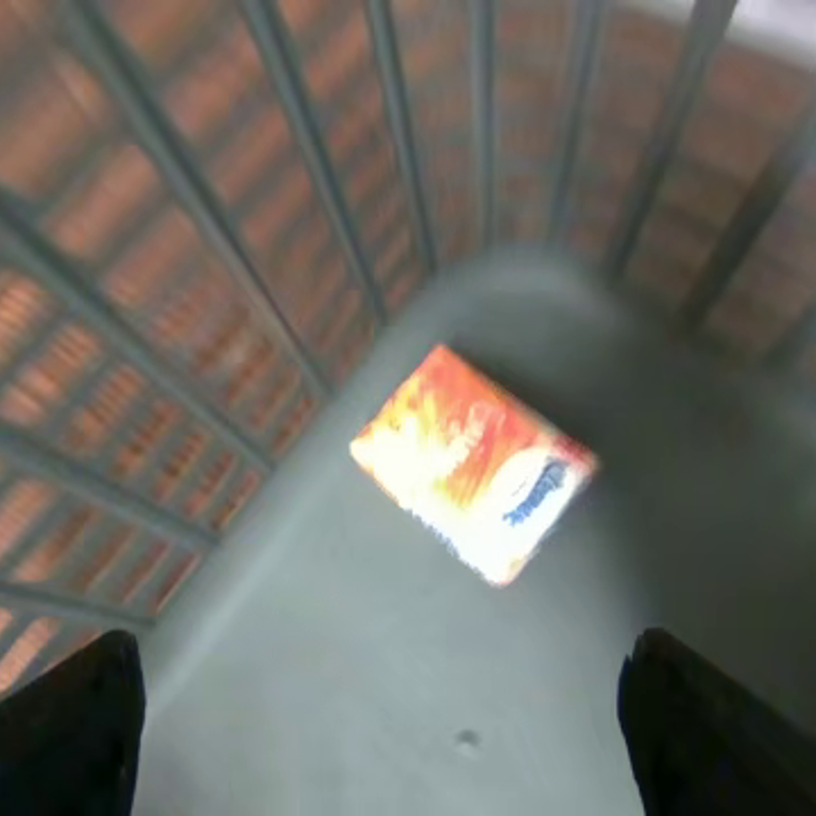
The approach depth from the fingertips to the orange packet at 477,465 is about 15.3 cm.
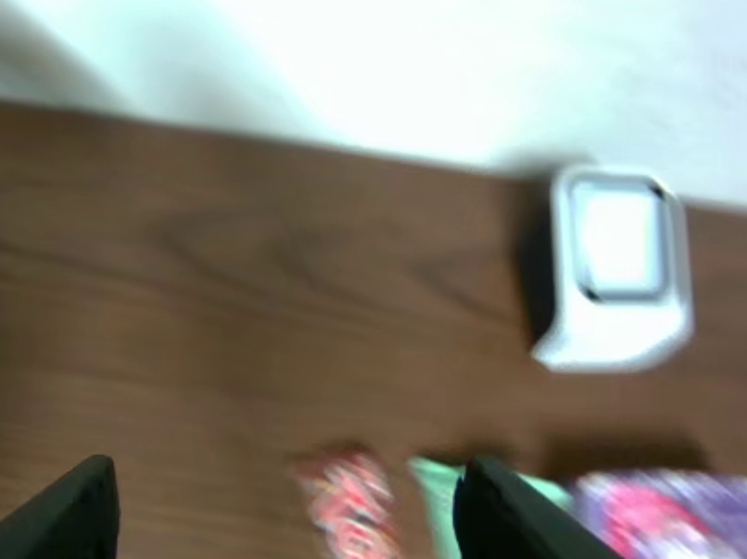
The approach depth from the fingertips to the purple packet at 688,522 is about 16.8 cm.
